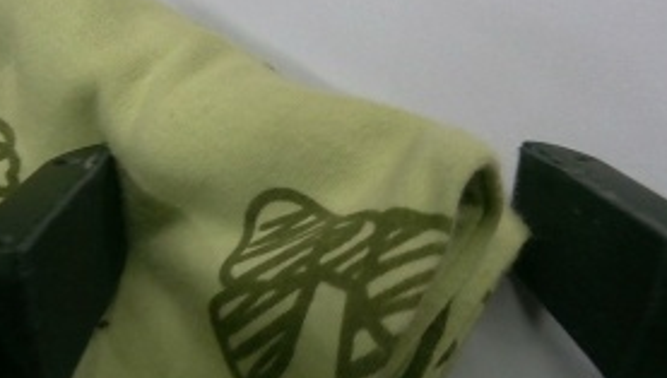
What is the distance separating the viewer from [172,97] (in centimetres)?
9.8

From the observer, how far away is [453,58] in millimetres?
127

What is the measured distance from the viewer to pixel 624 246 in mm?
75

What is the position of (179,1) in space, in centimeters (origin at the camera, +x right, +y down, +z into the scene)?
(-4.4, -5.3, 14.5)

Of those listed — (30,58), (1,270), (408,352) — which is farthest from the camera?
(30,58)

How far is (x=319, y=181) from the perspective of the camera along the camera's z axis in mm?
90

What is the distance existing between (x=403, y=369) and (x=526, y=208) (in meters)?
0.034

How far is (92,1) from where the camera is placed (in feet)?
0.383

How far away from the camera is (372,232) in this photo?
0.272ft

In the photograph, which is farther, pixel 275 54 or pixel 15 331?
pixel 275 54

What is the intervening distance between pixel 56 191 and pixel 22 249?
18mm

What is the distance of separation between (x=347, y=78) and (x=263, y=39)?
0.085 feet

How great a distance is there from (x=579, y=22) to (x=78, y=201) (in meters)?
0.117

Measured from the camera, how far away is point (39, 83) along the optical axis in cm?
11.2

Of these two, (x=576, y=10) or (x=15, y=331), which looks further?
(x=576, y=10)

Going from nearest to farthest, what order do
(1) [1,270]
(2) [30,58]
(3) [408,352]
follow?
(1) [1,270], (3) [408,352], (2) [30,58]

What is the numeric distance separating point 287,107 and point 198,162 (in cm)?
1.9

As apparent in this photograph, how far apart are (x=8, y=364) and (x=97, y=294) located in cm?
2.1

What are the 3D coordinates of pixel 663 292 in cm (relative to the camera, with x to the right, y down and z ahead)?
(4.1, 1.3, 7.0)

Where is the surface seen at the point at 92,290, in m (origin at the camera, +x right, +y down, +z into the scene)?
(-0.041, 0.017, 0.084)

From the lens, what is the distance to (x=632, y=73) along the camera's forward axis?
0.121 m

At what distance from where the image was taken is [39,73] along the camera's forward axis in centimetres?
11.2
